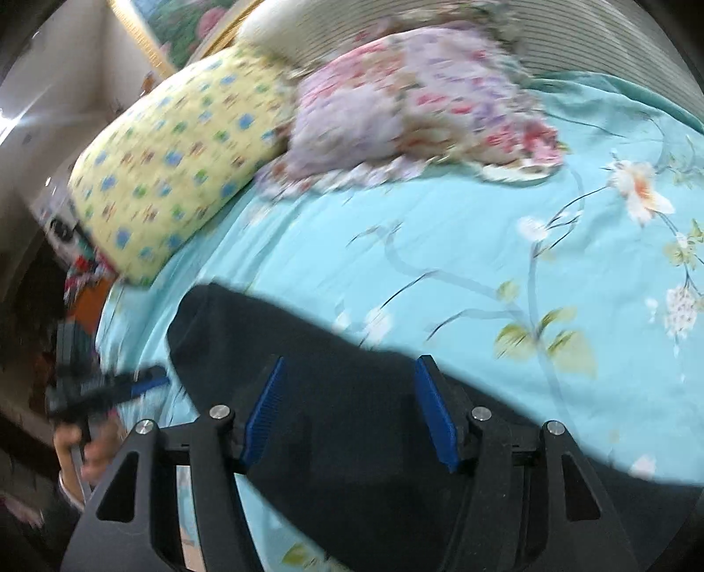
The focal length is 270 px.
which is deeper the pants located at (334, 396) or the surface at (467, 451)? It would be the pants located at (334, 396).
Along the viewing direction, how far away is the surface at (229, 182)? Maybe 17.0 inches.
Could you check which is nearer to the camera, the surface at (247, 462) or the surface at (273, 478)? The surface at (247, 462) is nearer.
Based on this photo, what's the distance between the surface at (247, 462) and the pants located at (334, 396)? It's about 4.8 inches.
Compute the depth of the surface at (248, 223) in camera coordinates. Roughly 16.6 inches.
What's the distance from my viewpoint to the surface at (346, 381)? About 7.2 inches.
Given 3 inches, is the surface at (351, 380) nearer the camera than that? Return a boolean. False
